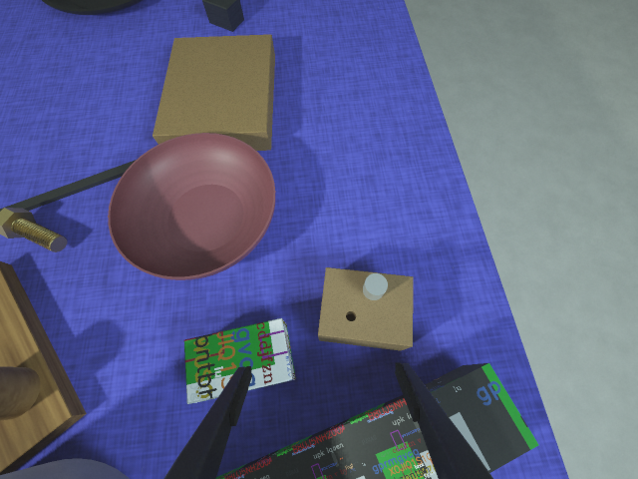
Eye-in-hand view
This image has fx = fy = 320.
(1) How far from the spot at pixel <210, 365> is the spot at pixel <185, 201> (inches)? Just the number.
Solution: 6.3
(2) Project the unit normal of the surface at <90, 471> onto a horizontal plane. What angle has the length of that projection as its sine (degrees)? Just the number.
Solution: 88
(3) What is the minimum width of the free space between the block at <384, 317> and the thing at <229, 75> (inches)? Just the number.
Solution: 5.9
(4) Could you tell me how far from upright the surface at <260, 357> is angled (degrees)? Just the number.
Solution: 90
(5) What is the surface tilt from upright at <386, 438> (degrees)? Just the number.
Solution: 69
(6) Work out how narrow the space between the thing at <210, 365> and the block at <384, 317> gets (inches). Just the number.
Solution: 0.9
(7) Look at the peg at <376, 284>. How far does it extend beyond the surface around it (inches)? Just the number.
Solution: 0.6
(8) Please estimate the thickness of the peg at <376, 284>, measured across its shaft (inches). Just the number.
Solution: 0.6
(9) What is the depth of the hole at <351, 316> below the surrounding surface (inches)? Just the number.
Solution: 0.5
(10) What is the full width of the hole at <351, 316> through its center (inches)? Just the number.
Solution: 0.3
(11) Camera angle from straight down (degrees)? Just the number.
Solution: 23
